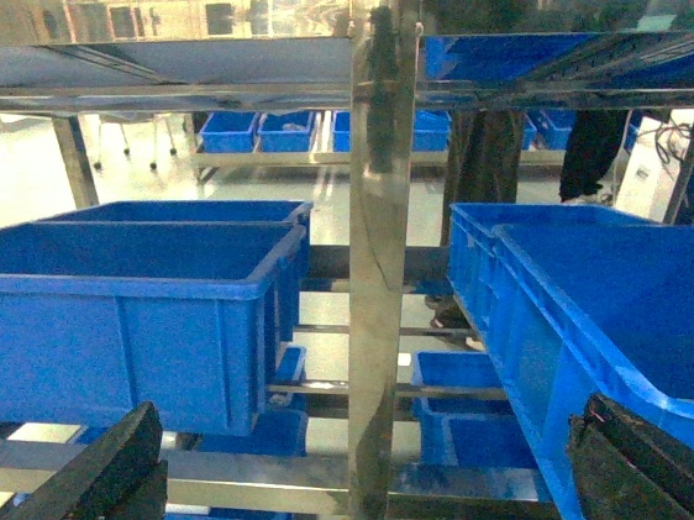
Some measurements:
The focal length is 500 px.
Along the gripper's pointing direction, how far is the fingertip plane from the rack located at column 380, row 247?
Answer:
0.238 m ahead.
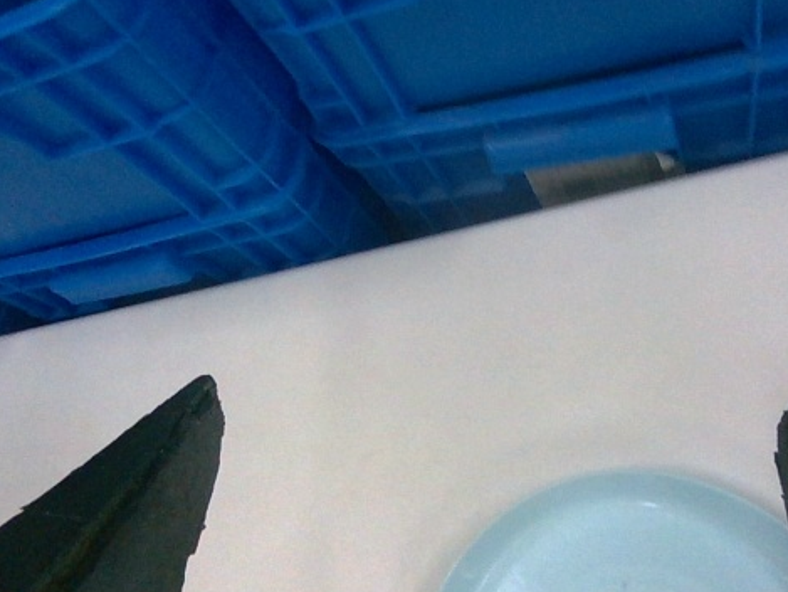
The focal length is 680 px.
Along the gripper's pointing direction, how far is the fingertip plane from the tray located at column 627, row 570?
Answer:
0.101 m ahead.
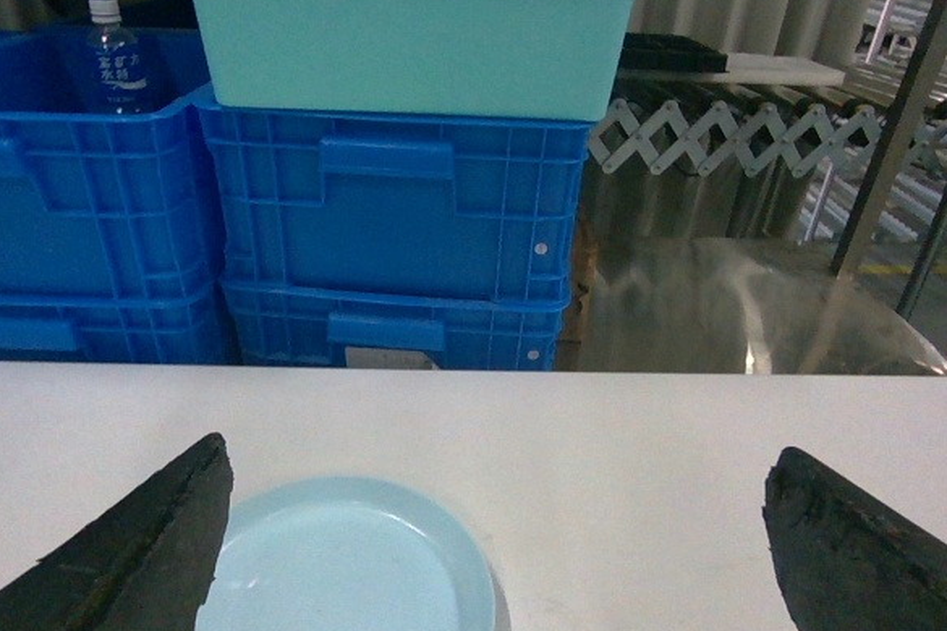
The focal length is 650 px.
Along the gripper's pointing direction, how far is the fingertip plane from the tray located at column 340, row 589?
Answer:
0.163 m ahead.
